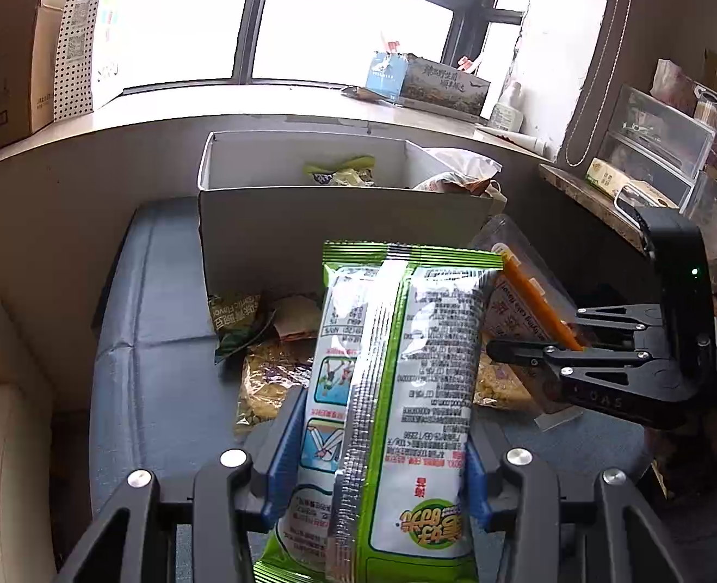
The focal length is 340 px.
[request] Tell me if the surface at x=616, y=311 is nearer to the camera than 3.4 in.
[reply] no
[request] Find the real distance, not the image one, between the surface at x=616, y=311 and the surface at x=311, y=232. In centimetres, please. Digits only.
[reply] 25.7
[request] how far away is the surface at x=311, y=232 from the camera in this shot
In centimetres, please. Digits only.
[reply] 28.2
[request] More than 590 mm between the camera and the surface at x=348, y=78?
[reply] yes
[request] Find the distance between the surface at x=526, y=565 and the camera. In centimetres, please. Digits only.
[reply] 3.8
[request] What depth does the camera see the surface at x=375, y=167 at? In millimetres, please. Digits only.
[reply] 482
